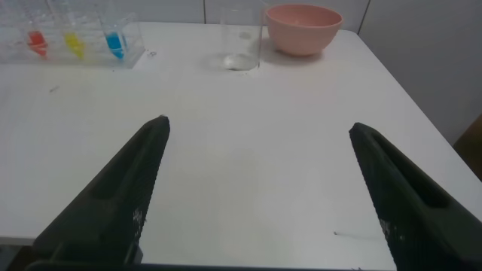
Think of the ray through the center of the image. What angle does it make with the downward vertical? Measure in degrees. 48
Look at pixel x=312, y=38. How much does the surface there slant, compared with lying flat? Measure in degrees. 71
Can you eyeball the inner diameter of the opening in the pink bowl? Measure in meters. 0.139
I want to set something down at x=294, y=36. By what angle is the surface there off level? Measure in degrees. 71
